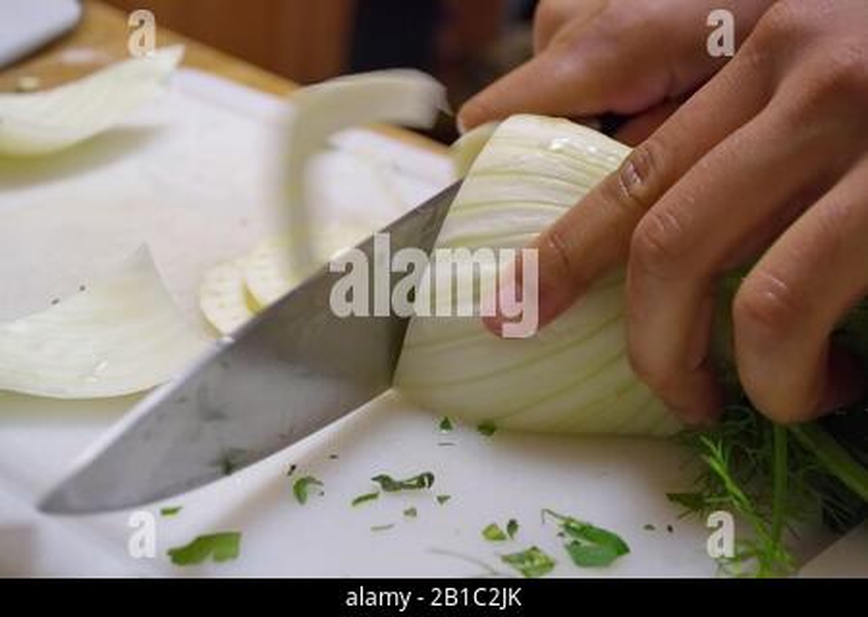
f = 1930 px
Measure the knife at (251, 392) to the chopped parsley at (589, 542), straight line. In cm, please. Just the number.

10.5

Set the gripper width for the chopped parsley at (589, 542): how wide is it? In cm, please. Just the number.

1.2

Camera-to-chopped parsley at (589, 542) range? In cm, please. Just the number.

54.8

